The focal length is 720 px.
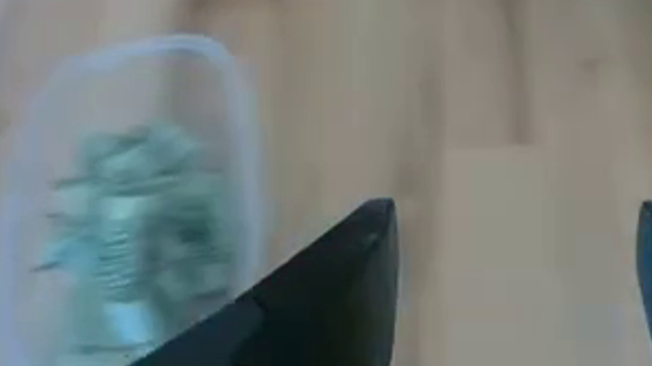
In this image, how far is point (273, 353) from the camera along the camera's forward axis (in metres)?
0.07

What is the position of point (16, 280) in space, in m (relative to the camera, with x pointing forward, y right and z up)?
(0.341, -0.129, -0.040)

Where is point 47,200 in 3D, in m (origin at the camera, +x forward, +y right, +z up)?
(0.354, -0.123, -0.007)

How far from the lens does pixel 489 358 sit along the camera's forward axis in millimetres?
283

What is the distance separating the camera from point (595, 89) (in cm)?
31.8

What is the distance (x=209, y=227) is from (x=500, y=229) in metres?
0.12

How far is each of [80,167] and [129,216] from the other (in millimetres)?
57

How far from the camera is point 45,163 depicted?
1.192 ft

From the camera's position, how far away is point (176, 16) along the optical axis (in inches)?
15.16

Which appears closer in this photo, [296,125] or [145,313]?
[145,313]

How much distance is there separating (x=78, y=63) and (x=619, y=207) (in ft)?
0.90

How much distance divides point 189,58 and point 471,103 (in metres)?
0.14

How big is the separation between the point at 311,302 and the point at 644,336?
9.43 inches

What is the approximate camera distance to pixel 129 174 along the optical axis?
313 mm

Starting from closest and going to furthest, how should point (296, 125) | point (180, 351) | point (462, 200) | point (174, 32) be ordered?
point (180, 351) < point (462, 200) < point (296, 125) < point (174, 32)

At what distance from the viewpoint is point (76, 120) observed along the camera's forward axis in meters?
0.37

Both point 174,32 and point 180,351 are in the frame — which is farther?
point 174,32

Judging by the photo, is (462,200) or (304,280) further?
(462,200)

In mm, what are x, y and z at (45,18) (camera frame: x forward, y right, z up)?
(401, -145, 88)

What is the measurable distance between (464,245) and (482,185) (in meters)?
0.03

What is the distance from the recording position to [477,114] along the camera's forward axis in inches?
12.84

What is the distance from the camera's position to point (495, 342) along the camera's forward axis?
11.21 inches

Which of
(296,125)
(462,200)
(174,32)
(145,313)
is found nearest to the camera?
(145,313)
